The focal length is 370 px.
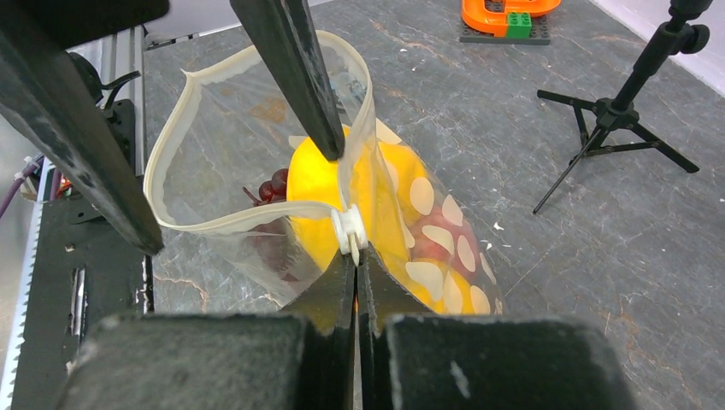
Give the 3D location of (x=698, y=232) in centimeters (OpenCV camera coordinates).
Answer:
(33.2, 2.6, 36.0)

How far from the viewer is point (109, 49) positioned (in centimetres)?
60.6

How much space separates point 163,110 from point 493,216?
458mm

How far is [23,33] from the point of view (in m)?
0.079

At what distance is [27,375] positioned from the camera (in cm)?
32.8

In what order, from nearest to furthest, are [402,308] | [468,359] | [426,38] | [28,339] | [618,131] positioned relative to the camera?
[468,359] → [402,308] → [28,339] → [618,131] → [426,38]

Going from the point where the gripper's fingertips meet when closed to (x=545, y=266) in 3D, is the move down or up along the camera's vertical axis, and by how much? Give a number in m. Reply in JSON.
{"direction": "down", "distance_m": 0.041}

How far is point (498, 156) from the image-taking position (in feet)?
1.404

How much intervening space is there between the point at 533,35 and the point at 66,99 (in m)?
0.588

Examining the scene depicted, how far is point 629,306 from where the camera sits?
32.7cm

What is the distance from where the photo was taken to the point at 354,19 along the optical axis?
60.2cm

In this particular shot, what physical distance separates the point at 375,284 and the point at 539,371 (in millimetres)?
67

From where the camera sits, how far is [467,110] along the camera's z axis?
47.2 cm

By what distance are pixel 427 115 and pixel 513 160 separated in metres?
0.121

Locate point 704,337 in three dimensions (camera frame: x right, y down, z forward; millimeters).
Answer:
(289, 111, 309)

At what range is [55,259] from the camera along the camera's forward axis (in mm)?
391

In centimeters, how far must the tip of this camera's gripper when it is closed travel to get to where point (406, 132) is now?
33.3

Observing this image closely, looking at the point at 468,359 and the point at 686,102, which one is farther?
the point at 686,102

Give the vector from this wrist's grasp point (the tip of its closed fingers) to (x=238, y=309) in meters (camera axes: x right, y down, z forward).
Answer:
(-0.115, 0.082, 0.202)

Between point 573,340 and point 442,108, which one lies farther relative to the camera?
point 442,108

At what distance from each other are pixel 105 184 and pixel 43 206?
470 millimetres

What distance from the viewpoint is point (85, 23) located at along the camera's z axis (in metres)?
0.117

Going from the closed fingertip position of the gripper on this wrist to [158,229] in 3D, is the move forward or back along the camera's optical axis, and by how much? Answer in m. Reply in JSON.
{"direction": "back", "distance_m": 0.050}

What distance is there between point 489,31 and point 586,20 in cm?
16.3

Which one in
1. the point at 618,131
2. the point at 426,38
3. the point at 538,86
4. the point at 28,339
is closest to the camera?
the point at 28,339

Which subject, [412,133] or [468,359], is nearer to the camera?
[468,359]

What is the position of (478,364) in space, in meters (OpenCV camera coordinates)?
(0.010, 0.013, 0.031)
